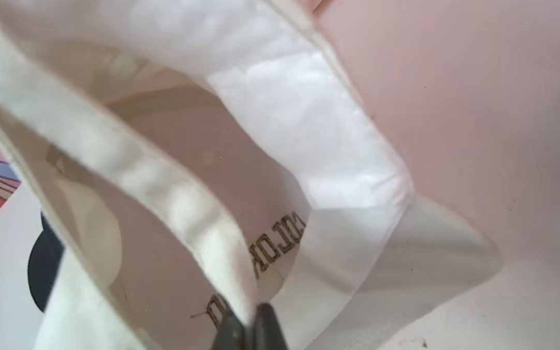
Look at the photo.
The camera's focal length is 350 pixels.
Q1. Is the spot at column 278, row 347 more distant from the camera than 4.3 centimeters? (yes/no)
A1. Yes.

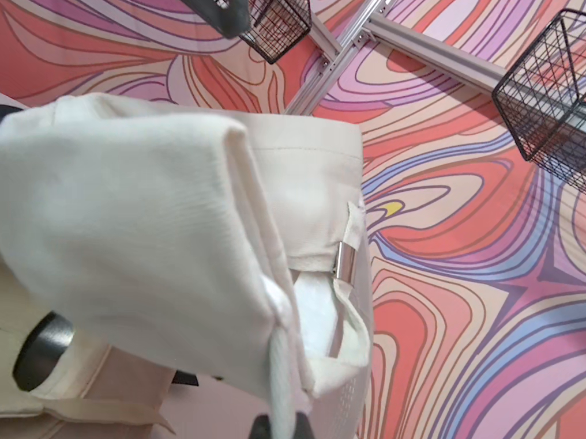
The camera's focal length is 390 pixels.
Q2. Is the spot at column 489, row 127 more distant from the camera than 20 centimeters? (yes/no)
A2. Yes.

